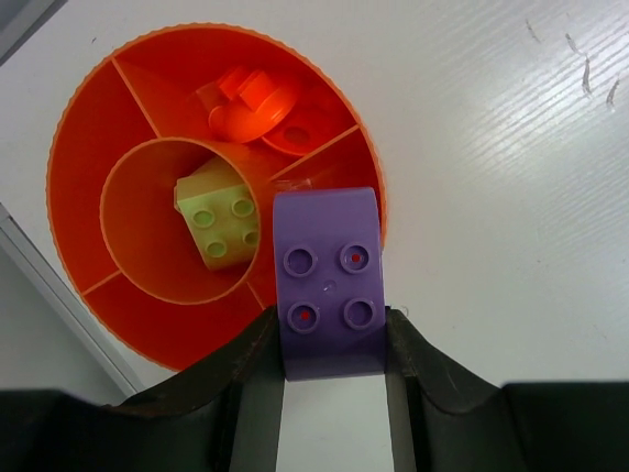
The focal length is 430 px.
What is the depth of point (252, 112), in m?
0.20
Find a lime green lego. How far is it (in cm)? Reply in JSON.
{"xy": [213, 200], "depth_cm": 17.0}
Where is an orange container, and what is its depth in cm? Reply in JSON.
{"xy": [135, 132], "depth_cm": 21.3}
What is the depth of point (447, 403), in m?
0.07
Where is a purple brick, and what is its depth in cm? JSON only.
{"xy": [326, 230], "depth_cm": 12.7}
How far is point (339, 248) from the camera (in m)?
0.13
